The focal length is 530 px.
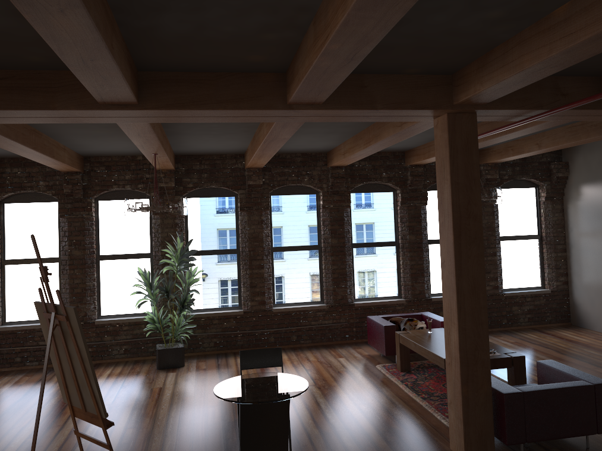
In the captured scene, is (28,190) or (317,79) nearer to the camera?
(317,79)

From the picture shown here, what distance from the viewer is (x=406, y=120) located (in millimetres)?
4978

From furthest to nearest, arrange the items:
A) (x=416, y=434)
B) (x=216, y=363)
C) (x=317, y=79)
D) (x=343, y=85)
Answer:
1. (x=216, y=363)
2. (x=416, y=434)
3. (x=343, y=85)
4. (x=317, y=79)

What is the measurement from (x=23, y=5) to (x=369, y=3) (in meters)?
1.50

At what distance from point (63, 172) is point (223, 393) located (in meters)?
5.90

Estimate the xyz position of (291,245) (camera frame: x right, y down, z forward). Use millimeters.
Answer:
(-171, 354, 9469)

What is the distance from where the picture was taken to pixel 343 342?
30.8ft

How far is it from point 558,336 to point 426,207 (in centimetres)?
316

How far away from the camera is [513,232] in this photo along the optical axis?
10234 mm

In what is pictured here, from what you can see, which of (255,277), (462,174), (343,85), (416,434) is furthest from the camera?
(255,277)

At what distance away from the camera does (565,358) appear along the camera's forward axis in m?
7.88

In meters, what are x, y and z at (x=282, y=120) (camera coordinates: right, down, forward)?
(-0.17, -0.95, 4.71)

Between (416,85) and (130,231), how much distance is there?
20.0ft

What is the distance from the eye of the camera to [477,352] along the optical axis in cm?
471

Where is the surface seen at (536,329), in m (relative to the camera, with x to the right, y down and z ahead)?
(4.37, 1.93, 9.89)

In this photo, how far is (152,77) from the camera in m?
4.11

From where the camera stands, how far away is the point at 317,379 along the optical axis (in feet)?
24.0

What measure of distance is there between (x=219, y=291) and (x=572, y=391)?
5.90m

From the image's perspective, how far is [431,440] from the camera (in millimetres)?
5176

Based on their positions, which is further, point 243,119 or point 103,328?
point 103,328

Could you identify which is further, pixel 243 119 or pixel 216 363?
pixel 216 363

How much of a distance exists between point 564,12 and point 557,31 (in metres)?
0.12

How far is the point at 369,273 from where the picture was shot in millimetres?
9699
